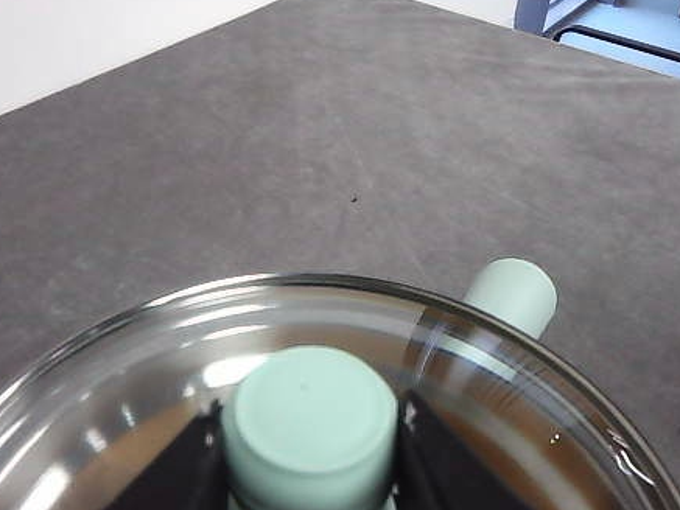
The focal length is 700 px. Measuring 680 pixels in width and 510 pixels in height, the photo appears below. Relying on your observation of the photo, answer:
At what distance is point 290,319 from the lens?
19.1 cm

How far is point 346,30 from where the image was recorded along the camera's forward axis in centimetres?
74.2

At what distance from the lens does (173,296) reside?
187 millimetres

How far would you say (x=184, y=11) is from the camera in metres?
0.691

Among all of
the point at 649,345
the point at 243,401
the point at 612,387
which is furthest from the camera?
the point at 649,345

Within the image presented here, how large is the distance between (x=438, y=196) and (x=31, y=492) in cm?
40.3

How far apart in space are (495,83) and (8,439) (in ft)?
1.937

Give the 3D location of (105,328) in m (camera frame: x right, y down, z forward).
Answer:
(-0.060, 0.019, 0.179)

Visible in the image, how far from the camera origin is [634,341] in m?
0.420

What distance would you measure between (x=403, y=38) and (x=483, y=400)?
616 millimetres

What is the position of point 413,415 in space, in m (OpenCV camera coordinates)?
(0.011, 0.025, 0.110)

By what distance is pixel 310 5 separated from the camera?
2.597ft

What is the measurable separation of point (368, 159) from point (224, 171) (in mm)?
112

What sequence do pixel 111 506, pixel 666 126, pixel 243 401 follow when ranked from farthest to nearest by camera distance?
pixel 666 126 → pixel 243 401 → pixel 111 506

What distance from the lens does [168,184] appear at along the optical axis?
510 mm

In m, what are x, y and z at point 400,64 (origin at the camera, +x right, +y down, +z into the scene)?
(0.059, -0.185, 0.689)

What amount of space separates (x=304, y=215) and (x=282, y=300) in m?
0.303

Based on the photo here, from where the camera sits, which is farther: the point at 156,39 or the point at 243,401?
the point at 156,39

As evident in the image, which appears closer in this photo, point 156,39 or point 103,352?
point 103,352

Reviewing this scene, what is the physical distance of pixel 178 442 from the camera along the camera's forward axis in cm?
10.1

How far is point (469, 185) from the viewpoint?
1.754 ft

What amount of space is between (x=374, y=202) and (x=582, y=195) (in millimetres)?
156

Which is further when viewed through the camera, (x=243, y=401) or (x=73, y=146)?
(x=73, y=146)
